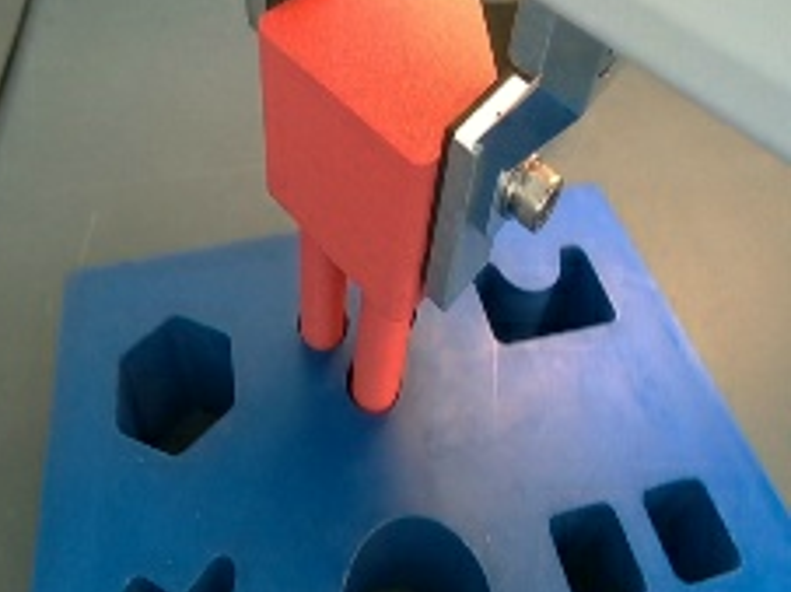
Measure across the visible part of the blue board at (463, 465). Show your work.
Physical size ≈ 23.0 cm
Edges: (50, 465), (754, 465)
Size in pixels = 754 - 50 = 704 px
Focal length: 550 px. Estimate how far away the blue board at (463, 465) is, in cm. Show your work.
Distance from the camera = focal length × physical size / size in pixels = 550 × 23.0 / 704 = 18.0 cm
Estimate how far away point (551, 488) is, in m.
0.17
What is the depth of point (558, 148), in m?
0.34
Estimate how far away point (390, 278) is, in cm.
13.2
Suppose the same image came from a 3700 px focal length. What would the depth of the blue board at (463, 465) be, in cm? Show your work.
Distance from the camera = focal length × physical size / size in pixels = 3700 × 23.0 / 704 = 120.9 cm
